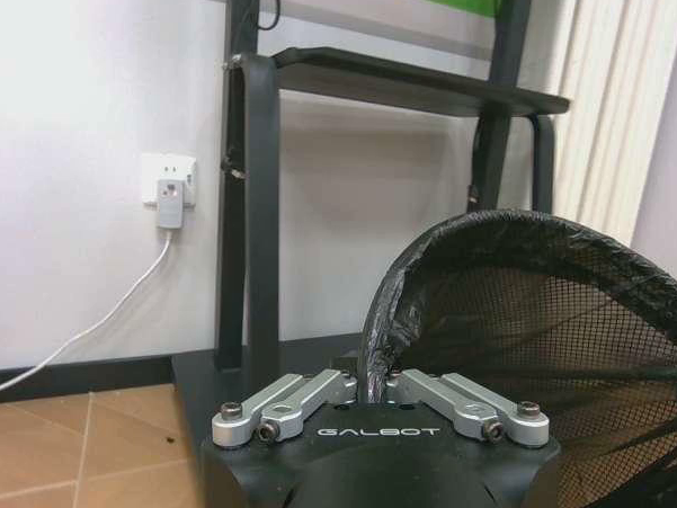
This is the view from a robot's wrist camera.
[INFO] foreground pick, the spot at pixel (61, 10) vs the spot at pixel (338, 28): the spot at pixel (61, 10)
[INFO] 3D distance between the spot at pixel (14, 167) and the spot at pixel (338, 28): 58.8 cm
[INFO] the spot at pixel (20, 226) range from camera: 69.7 cm
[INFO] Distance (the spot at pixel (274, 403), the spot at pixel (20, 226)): 72.9 cm
